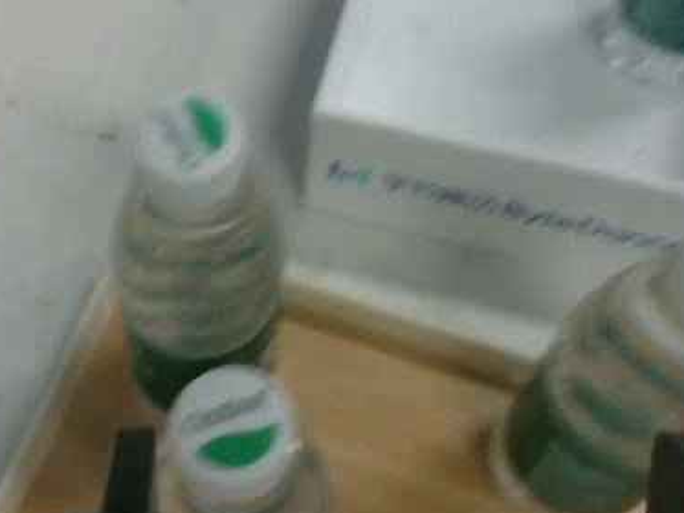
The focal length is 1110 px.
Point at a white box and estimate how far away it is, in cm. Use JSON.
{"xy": [474, 120], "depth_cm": 53.1}
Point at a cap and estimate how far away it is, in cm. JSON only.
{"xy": [193, 147], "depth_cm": 31.1}
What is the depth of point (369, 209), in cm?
49.9
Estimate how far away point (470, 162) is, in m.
0.45
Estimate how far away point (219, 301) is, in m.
0.36
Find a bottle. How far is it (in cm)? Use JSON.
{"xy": [197, 248], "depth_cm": 33.6}
